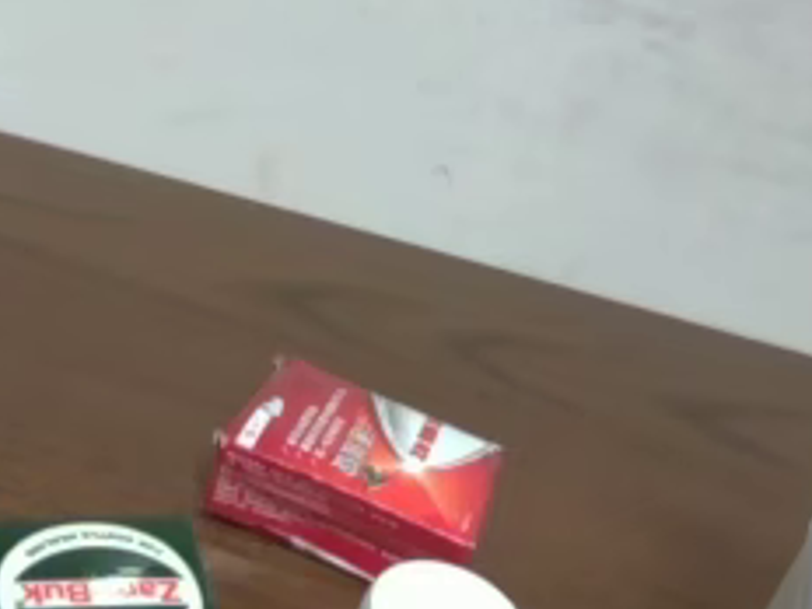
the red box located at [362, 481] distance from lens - 360mm
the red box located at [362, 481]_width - 86mm
